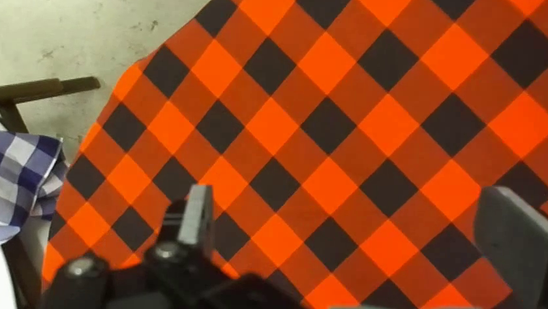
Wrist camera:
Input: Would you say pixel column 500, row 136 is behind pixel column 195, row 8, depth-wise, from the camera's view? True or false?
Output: false
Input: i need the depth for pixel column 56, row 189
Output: 38.8 inches
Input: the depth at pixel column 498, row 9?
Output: 16.0 inches
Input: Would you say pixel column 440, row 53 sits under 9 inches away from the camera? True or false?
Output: false
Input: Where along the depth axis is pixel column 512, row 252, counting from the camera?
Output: 5.6 inches
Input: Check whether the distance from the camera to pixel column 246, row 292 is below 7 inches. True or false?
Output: true
